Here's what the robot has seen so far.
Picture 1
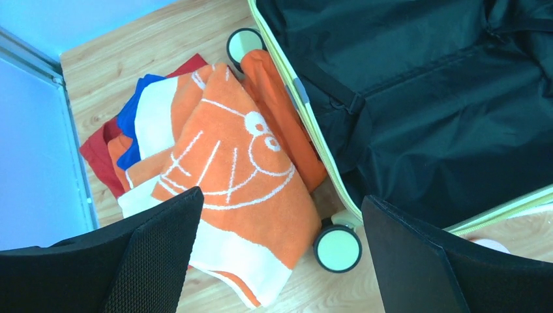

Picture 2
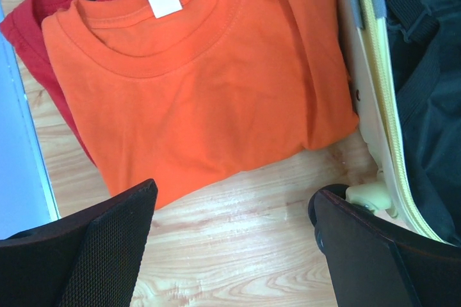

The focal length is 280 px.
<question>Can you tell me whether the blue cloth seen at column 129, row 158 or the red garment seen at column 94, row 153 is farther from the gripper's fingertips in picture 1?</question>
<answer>the red garment</answer>
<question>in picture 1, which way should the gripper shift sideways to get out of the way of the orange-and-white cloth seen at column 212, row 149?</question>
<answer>right</answer>
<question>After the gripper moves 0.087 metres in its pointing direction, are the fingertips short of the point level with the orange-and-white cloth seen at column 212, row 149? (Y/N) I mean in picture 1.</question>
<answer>Y</answer>
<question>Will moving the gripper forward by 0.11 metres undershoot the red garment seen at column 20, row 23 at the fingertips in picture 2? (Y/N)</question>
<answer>Y</answer>
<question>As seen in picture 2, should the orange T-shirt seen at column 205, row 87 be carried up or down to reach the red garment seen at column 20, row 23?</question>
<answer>up</answer>
